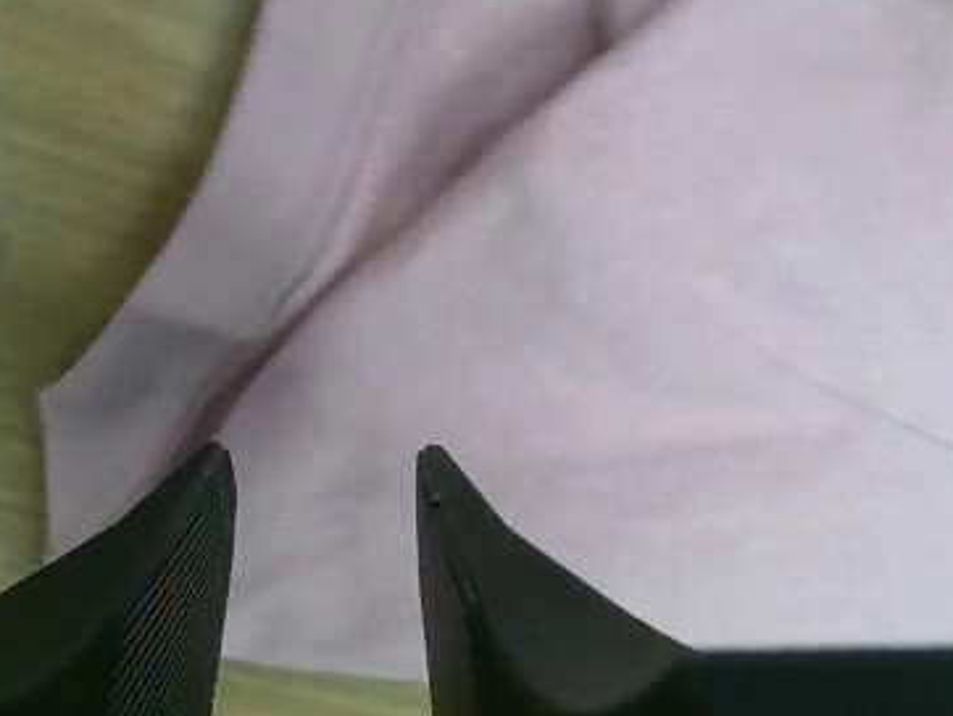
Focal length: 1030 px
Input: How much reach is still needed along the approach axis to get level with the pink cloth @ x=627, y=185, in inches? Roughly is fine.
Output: About 2 inches along the axis.
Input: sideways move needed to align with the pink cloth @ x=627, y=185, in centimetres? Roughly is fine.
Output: Roughly 5 centimetres to the right for the pink cloth @ x=627, y=185.
